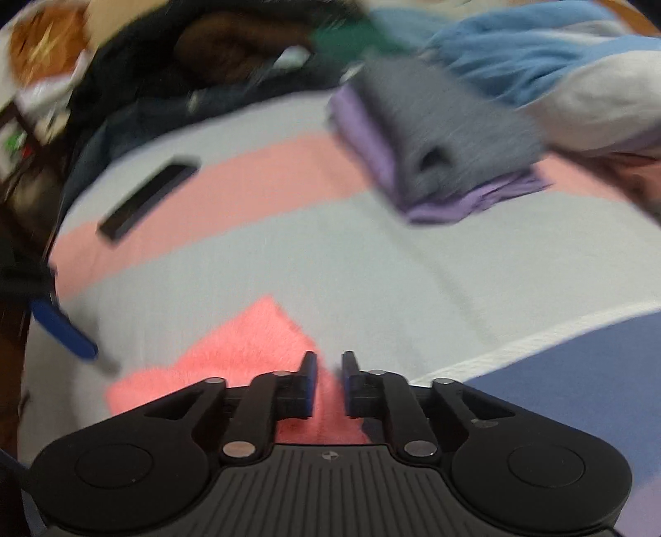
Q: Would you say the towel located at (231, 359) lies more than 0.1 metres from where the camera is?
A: yes
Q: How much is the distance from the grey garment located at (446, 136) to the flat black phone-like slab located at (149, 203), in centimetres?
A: ~33.9 centimetres
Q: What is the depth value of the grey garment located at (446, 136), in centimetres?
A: ~22.4 centimetres
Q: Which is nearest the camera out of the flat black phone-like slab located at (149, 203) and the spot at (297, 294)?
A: the spot at (297, 294)
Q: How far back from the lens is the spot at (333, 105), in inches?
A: ~13.6 inches
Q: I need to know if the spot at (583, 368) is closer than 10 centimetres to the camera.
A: no
